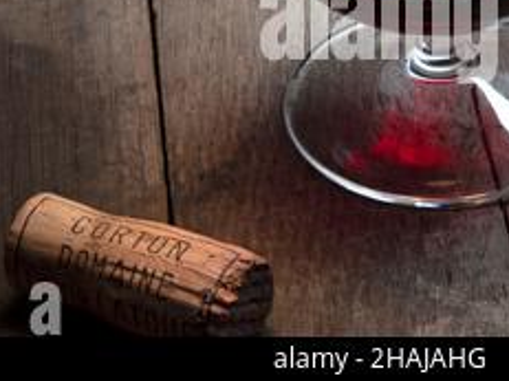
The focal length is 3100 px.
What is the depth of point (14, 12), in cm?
63.5
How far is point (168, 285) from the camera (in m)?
0.55
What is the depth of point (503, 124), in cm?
60.5
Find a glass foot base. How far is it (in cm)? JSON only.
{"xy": [443, 122], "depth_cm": 60.6}
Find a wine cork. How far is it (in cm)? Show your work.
Position in the image: (137, 271)
Edges: (7, 234), (269, 307)
Span in the image = sqrt((269 - 7)^2 + (307 - 234)^2) = 272 px
Actual span: about 4.9 cm
Distance from the camera = focal length * actual span / span in the image = 3100 * 4.9 / 272 = 55.8 cm
